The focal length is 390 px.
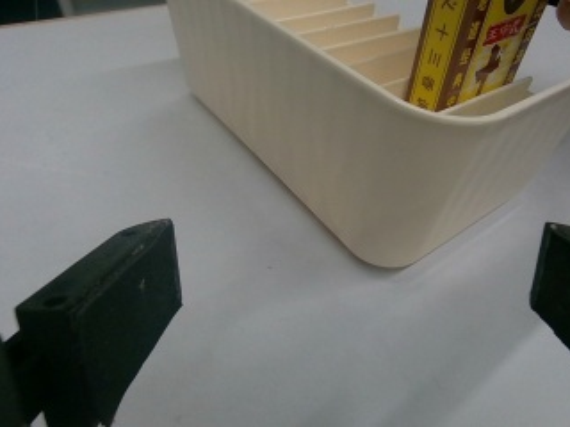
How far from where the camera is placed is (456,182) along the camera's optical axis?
185 millimetres

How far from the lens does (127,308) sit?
77mm

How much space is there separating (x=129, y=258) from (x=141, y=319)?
1.3 centimetres

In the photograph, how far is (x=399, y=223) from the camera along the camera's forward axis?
0.211m

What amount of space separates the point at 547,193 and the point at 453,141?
21.4 centimetres

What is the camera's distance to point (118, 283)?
0.241 feet

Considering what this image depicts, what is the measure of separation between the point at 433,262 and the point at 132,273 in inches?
8.79

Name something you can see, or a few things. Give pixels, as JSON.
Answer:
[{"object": "carton", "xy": [469, 54]}]

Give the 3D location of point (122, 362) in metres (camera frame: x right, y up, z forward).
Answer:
(-0.031, -0.028, 0.076)

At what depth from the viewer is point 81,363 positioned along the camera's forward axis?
66 millimetres

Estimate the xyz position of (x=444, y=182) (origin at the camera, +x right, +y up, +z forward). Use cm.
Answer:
(7.7, 1.5, 18.2)

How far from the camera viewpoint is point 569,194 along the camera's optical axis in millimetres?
313

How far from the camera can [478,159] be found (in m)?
0.184

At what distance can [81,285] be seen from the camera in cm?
6.9
